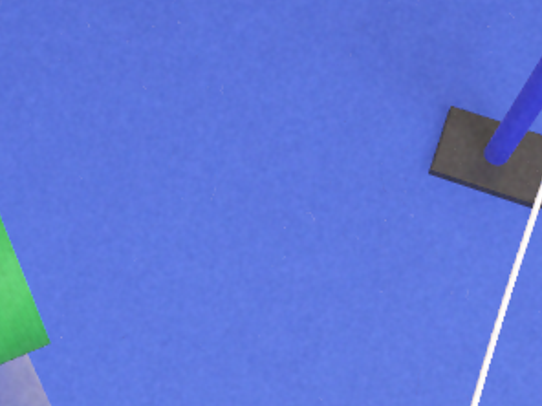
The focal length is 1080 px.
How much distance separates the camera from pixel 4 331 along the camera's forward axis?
1.327 ft

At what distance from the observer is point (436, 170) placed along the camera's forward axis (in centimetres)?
110.2

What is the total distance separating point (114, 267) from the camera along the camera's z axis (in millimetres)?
1048

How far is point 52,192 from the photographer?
1.07 metres

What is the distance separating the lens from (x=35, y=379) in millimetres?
523

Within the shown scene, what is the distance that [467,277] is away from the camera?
3.530ft

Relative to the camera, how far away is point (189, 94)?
3.701 feet
